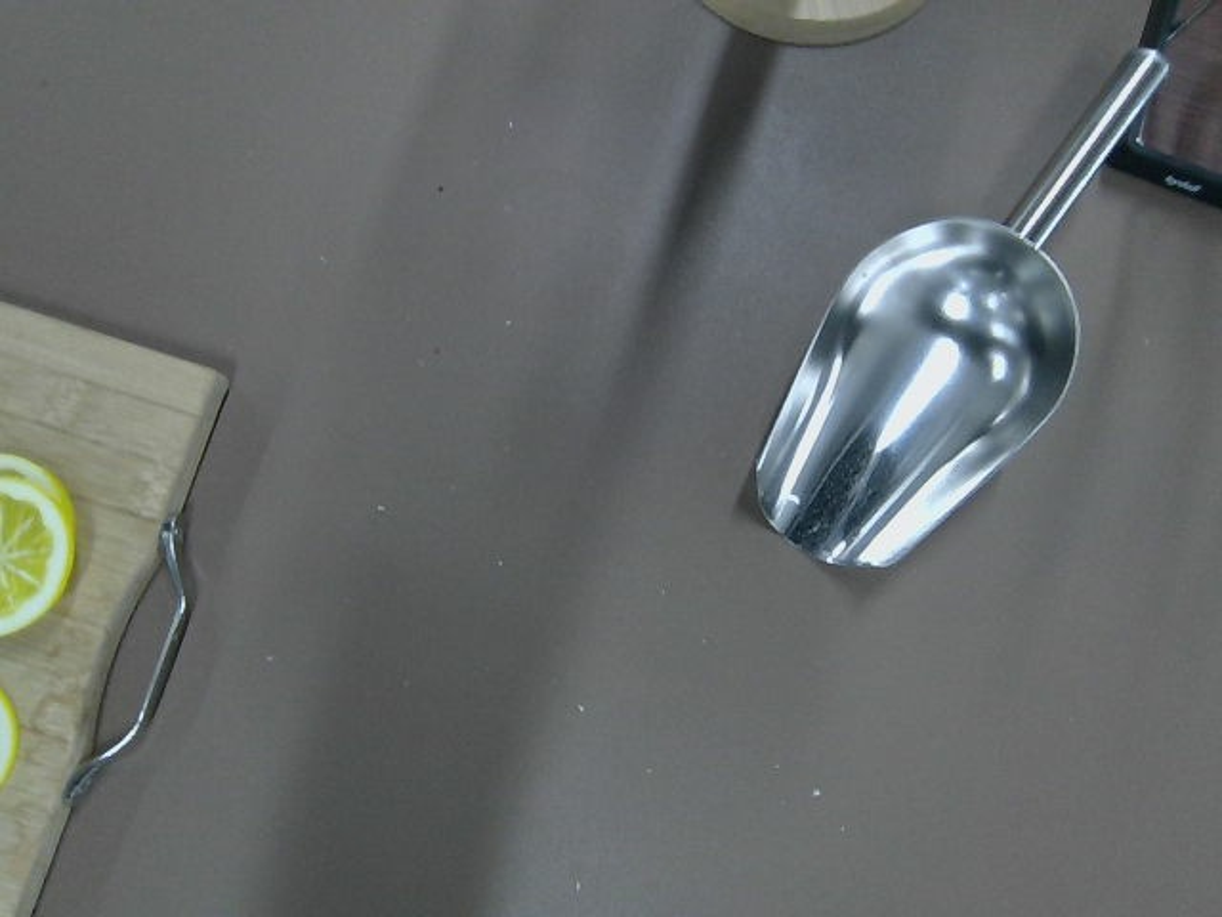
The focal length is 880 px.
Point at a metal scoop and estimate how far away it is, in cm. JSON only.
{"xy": [919, 421], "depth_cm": 36.0}
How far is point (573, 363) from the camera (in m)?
0.384
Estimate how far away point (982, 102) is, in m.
0.408
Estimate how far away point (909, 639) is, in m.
0.372
